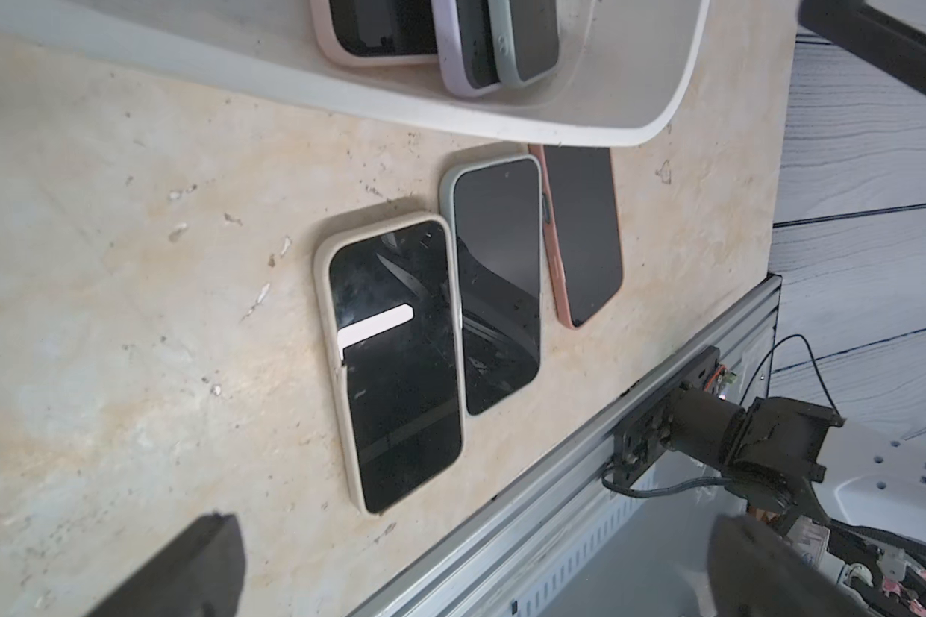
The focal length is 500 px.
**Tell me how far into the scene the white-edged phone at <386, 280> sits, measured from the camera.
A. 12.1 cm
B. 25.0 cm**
B

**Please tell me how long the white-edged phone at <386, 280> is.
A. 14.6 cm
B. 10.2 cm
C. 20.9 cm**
A

